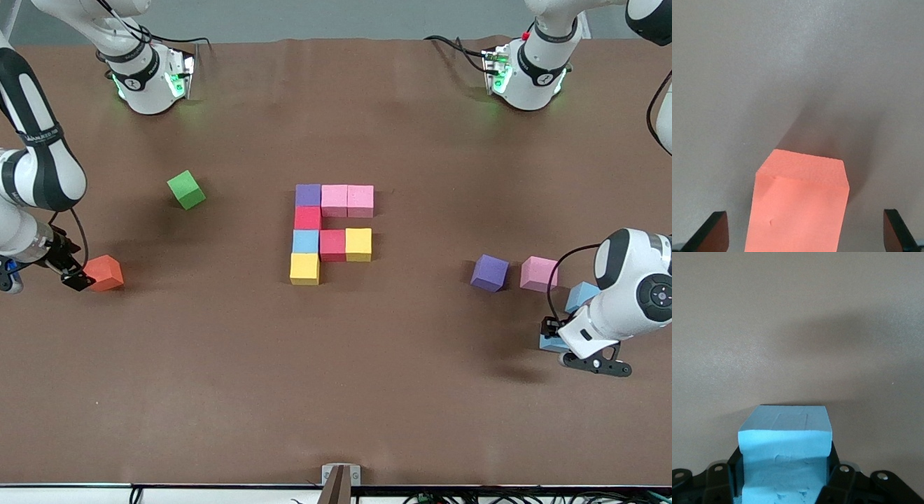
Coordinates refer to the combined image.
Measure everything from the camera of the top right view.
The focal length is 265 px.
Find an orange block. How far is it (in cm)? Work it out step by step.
Location: (799, 212)
Opposite edges: (751, 203), (843, 218)
Size in the image = sqrt((843 - 751)**2 + (218 - 203)**2) = 93 px
Real size ~ 6.0 cm
Depth = focal length * real size / size in the image = 265 * 6.0 / 93 = 17.1 cm
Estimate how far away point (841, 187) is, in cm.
16.8
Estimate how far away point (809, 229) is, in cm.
17.1
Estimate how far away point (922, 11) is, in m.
0.206
